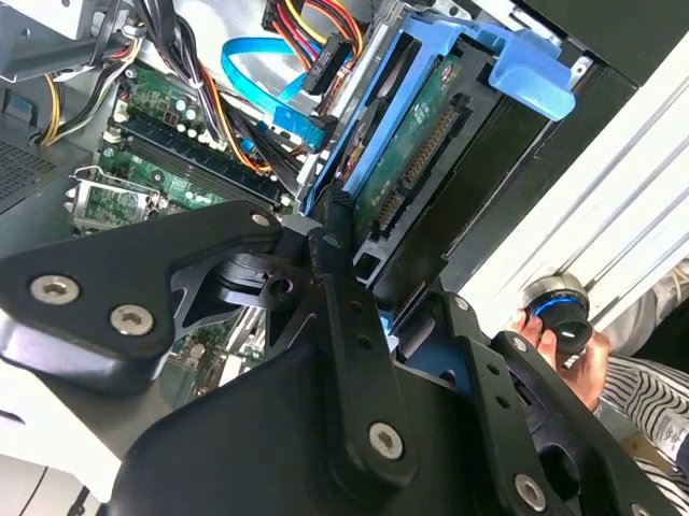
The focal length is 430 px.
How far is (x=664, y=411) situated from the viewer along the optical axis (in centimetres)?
66.1

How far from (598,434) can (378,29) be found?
17.8 cm

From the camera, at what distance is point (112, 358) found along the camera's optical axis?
2.39 inches

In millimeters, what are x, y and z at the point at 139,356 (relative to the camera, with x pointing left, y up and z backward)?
(30, -15, -63)

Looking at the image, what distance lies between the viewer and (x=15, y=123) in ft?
1.146

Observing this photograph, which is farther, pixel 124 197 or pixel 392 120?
pixel 124 197

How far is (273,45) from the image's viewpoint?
207mm

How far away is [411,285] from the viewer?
0.438ft

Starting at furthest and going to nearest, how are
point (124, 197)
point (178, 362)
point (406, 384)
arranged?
point (178, 362)
point (124, 197)
point (406, 384)

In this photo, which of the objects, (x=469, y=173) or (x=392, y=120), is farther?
(x=392, y=120)

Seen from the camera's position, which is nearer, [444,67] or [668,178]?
[444,67]

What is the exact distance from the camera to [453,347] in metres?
0.104

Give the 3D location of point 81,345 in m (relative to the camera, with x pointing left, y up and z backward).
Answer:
(0.037, -0.013, -0.060)

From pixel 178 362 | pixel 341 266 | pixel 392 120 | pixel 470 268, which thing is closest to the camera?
pixel 341 266

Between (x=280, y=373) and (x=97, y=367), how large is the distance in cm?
2.8

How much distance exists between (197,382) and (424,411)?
1.289 ft

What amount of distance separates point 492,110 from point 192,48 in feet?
0.733

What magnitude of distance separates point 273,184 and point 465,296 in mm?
236

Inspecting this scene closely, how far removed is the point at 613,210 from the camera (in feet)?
1.307

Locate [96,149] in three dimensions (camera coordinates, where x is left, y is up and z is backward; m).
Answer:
(0.214, 0.093, -0.368)

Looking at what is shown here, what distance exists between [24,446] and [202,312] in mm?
41

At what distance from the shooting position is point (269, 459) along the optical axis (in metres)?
0.060

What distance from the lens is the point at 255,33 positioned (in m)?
0.325
